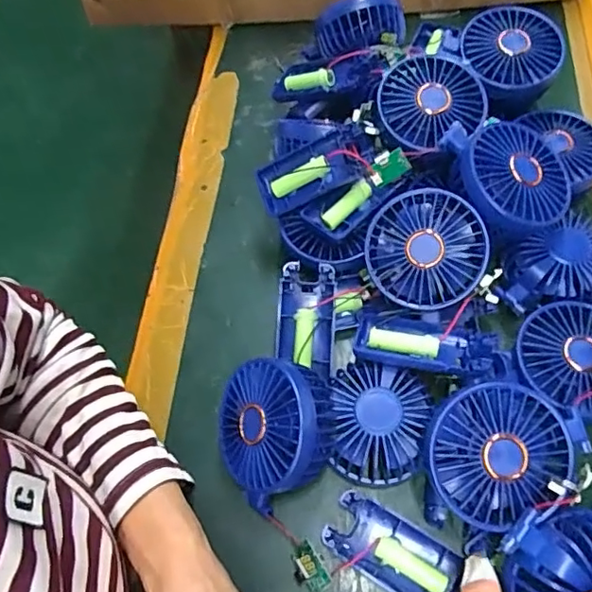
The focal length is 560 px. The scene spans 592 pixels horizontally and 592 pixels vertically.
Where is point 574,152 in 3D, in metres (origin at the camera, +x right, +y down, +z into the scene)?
(0.239, -0.123, 0.476)

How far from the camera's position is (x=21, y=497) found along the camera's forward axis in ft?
0.811

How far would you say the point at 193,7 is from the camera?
616 millimetres

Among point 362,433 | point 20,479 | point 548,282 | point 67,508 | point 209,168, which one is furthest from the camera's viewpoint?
point 209,168

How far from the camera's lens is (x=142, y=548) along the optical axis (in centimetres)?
31.3

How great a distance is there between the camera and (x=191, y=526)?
31.8cm

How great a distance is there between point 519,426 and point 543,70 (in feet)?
1.032

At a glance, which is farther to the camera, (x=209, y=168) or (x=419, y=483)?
(x=209, y=168)

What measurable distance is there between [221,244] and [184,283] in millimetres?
50

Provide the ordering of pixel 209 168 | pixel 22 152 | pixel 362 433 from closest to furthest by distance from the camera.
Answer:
pixel 362 433 < pixel 209 168 < pixel 22 152

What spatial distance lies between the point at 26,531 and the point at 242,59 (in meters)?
0.535

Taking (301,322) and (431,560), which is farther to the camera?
(301,322)

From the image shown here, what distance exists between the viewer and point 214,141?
1.853ft

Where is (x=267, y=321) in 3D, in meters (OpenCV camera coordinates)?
(-0.024, 0.021, 0.465)

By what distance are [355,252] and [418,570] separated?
231 millimetres

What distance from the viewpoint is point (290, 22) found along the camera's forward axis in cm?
64.7

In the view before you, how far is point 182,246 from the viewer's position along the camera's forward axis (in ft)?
1.690

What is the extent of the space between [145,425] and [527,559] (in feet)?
0.814

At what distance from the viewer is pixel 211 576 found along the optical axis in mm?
302

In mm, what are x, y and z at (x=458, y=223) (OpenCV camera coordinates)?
(118, -53, 404)

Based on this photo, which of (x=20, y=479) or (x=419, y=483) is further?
(x=419, y=483)

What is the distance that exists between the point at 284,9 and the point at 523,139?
33.9 centimetres

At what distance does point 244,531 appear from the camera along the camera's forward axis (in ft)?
1.297
